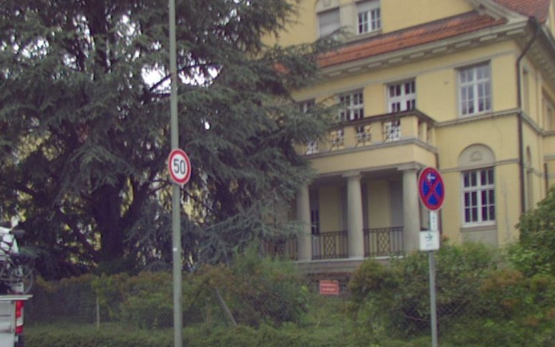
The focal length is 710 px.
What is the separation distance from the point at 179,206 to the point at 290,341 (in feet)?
30.0

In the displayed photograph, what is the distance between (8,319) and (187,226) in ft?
26.5

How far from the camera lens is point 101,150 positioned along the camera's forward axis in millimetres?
14530

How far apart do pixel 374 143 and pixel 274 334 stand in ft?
42.0

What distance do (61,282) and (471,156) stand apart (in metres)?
17.0

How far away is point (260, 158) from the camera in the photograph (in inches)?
751

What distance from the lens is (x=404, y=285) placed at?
411 inches

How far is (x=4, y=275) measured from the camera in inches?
349

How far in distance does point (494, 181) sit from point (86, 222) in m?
12.8

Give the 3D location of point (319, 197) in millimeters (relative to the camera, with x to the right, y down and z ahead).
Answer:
(1426, 840, 26089)

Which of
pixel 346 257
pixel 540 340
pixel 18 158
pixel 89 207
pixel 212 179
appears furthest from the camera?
pixel 346 257

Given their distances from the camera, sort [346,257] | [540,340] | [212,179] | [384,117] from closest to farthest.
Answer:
[540,340]
[212,179]
[384,117]
[346,257]

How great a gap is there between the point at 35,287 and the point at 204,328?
430 cm

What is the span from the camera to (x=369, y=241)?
25039mm

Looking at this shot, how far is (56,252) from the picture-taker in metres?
9.45

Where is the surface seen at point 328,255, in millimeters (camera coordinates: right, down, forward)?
(1729, 2833, 25591)

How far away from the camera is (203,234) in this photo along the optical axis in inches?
648

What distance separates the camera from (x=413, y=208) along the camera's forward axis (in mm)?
22235

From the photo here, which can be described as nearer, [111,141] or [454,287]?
[454,287]

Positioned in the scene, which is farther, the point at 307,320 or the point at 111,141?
the point at 111,141

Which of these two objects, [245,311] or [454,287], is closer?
[454,287]

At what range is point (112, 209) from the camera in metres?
19.5

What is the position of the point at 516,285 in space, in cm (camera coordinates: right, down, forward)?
(307, 145, 985)
